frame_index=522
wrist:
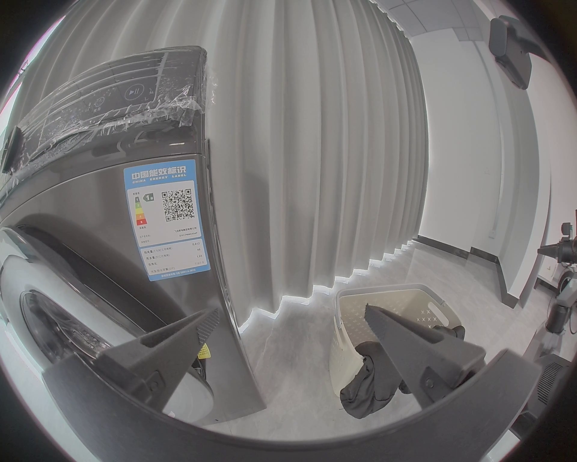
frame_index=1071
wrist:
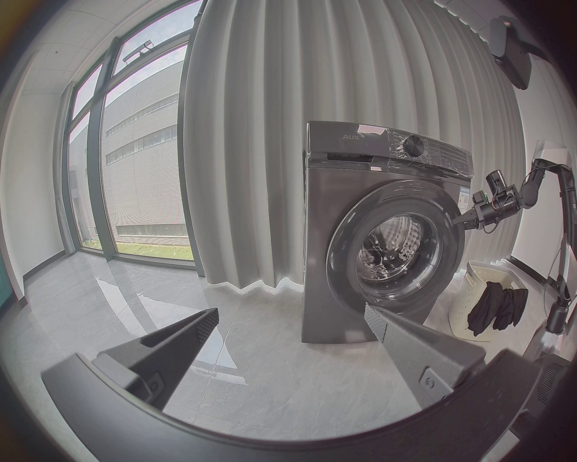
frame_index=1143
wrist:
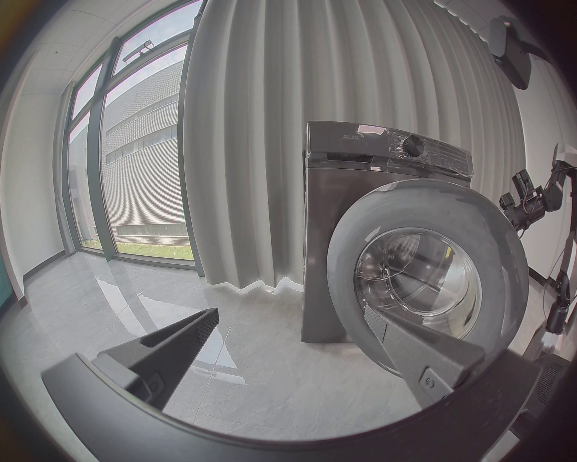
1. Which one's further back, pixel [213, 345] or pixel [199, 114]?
pixel [199, 114]
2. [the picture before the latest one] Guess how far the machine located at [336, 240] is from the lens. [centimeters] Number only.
40.3
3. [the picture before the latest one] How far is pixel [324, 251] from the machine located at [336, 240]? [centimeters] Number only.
6.3
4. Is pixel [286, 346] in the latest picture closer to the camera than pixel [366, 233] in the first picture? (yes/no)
yes
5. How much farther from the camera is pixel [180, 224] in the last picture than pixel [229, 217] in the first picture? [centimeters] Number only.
65.4
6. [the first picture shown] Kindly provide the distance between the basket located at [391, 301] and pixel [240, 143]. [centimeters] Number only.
83.7
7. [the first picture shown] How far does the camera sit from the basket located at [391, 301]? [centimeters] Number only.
48.8
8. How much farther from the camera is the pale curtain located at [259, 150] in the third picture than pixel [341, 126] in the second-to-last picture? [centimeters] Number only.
39.2
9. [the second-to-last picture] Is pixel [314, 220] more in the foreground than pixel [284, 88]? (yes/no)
yes
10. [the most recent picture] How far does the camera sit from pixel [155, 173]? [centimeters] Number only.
105.5
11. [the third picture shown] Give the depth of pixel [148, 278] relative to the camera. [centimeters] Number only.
103.1
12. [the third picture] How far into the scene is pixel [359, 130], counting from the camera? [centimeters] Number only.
33.9
